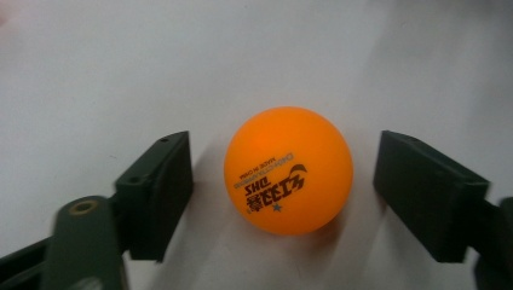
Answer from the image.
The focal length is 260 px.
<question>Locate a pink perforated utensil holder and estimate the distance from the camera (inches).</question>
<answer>Not in frame.</answer>
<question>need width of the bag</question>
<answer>Not in the image.</answer>
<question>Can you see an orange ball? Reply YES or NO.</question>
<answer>YES.</answer>
